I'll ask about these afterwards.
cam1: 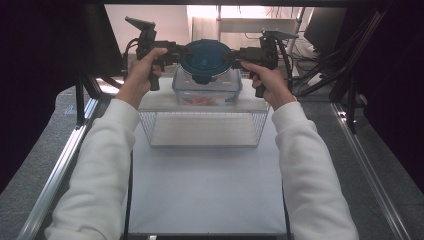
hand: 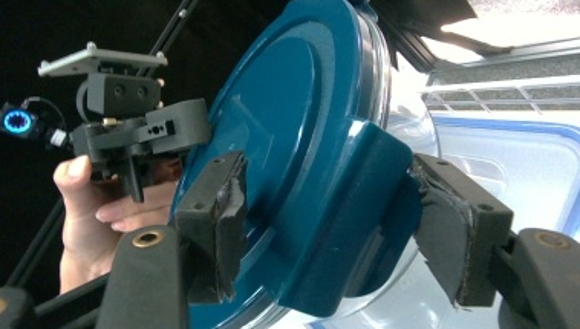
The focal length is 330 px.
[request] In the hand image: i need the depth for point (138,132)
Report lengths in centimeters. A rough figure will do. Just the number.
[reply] 19
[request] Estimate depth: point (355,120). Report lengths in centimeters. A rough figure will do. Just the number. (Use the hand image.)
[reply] 8
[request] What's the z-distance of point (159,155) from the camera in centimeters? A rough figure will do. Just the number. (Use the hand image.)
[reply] 25
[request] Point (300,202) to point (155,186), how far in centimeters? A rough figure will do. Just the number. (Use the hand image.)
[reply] 18
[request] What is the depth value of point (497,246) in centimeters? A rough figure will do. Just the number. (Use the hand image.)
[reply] 7
